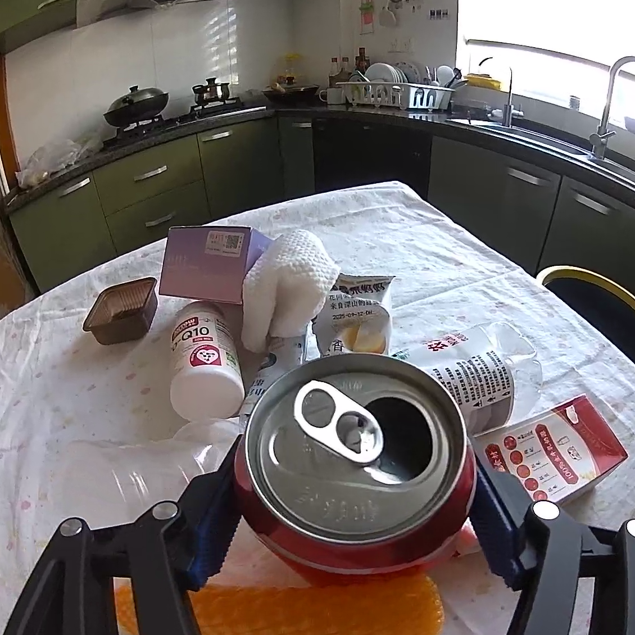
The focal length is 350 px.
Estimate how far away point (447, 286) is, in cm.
31.7
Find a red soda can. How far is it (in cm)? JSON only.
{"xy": [353, 463], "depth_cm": 8.1}
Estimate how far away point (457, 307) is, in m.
0.297
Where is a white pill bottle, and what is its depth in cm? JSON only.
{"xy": [204, 362], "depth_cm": 18.6}
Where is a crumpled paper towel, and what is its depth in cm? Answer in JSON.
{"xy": [291, 284], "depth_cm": 20.8}
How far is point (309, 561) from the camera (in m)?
0.074
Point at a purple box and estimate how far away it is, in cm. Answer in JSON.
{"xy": [212, 264], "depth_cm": 22.3}
